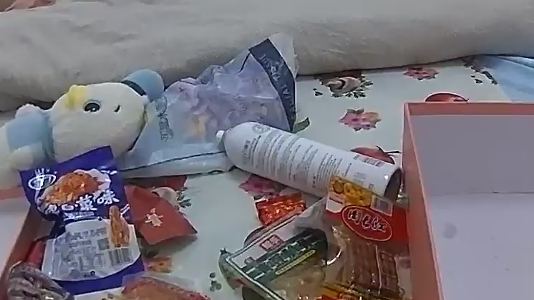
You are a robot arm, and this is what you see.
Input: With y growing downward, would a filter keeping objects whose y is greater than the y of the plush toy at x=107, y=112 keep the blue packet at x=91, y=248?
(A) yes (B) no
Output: A
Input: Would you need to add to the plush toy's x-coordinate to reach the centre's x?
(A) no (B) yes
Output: B
